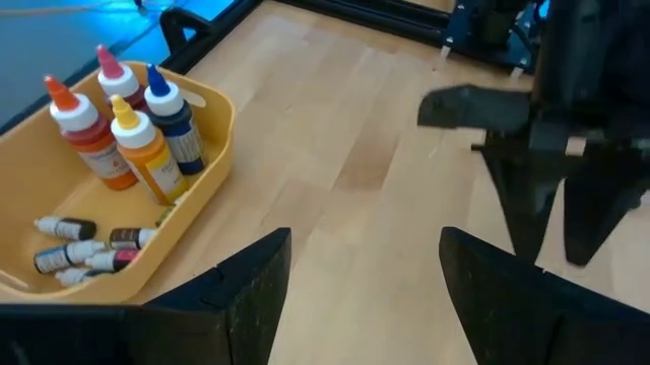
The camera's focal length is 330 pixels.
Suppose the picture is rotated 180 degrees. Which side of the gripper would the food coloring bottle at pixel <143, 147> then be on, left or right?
right

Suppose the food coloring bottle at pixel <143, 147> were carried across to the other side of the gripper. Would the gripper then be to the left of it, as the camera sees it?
yes

